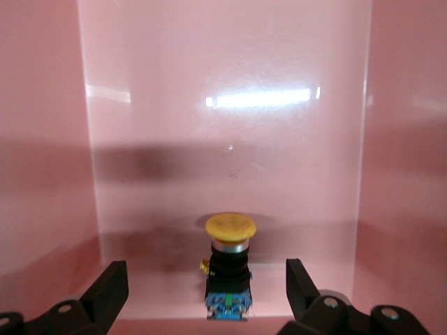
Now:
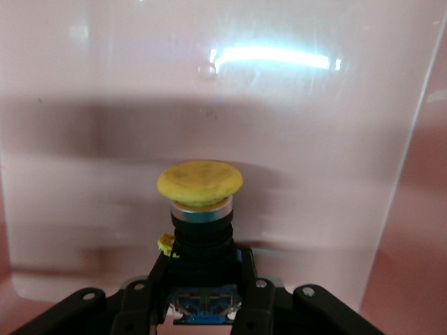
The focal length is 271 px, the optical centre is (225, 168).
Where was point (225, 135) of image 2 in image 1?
[243, 187]
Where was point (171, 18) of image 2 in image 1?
[201, 121]
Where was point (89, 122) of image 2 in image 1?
[153, 190]
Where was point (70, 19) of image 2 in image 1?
[138, 129]
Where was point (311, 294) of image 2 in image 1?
on the gripper
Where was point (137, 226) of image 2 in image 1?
[189, 256]
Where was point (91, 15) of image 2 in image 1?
[151, 125]
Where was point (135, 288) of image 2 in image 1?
on the gripper
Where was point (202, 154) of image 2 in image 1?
[229, 201]
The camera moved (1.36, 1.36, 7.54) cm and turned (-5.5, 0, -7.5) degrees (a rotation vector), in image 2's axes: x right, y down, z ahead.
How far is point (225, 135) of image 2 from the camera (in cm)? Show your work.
Same point in image 1: (243, 187)
Lens distortion: small
Without the rotation = (243, 187) rotated by (5.5, 0, 7.5) degrees = (242, 163)
Parallax in y = 163 − 135 = 28 px
Pixels from centre = 163 − 168 = -5 px
Depth = (focal length × move down − pixels from centre × move ahead) / parallax = (271 × 1.36 − (-5) × 7.54) / 28 = (368.56 − (-37.7)) / 28 = 406.26 / 28 = 14.5 cm
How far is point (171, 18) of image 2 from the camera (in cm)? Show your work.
Same point in image 1: (201, 121)
Lens distortion: small
Without the rotation = (201, 121) rotated by (5.5, 0, 7.5) degrees = (209, 91)
Parallax in y = 91 − 18 = 73 px
Pixels from centre = 91 − 168 = -77 px
Depth = (focal length × move down − pixels from centre × move ahead) / parallax = (271 × 1.36 − (-77) × 7.54) / 73 = (368.56 − (-580.58)) / 73 = 949.14 / 73 = 13.0 cm
